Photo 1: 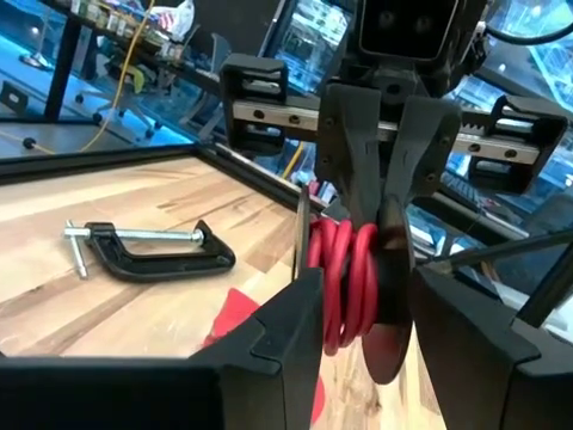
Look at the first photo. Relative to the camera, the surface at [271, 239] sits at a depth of 60.6 centimetres.
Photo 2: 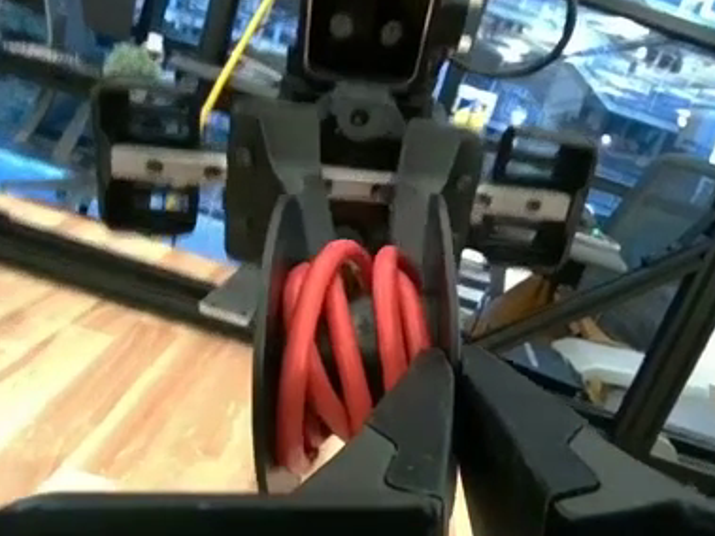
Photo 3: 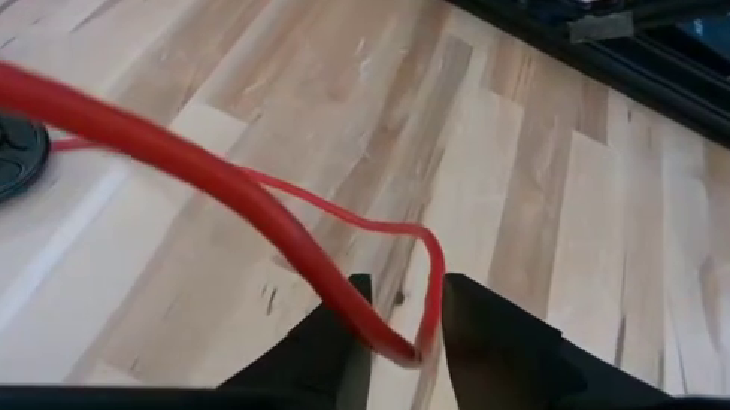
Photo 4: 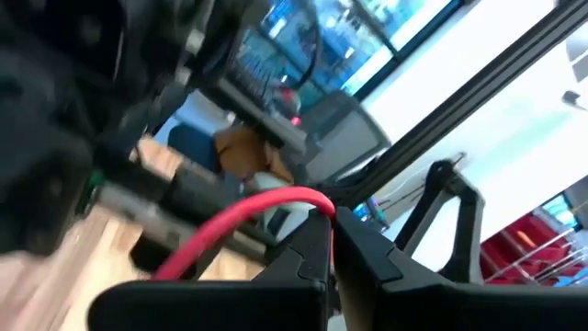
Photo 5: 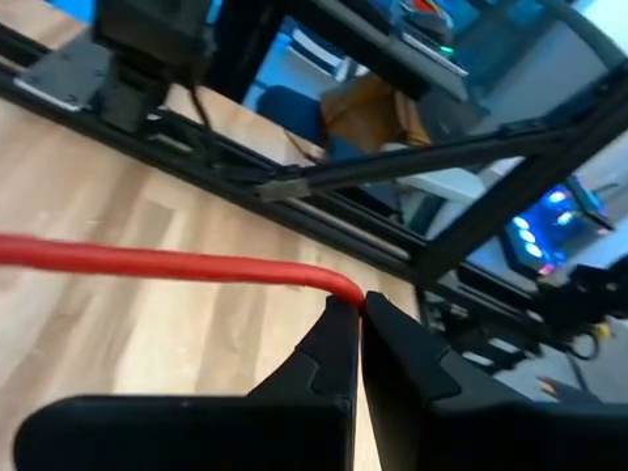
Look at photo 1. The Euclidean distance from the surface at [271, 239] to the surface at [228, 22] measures 332.0 centimetres.
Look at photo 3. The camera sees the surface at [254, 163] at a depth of 29.6 centimetres.
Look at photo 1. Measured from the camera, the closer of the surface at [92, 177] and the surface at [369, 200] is the surface at [369, 200].
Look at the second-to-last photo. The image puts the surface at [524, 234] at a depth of 346.0 centimetres.
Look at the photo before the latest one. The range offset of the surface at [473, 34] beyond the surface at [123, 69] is 273.1 centimetres.
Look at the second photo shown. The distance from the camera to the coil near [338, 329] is 11.3 centimetres.
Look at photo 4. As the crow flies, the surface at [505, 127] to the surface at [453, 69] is 73.6 centimetres.
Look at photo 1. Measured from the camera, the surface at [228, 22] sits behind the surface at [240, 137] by 317.7 centimetres.
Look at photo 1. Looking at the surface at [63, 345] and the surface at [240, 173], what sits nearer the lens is the surface at [63, 345].
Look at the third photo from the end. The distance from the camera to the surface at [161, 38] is 32.1 centimetres.
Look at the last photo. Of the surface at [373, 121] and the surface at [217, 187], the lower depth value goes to the surface at [217, 187].
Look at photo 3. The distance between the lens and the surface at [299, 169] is 30.3 centimetres.
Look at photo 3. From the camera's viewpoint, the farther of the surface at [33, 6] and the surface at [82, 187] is the surface at [33, 6].
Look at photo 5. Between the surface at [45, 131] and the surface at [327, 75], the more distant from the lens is the surface at [327, 75].
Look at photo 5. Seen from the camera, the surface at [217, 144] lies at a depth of 44.1 centimetres.
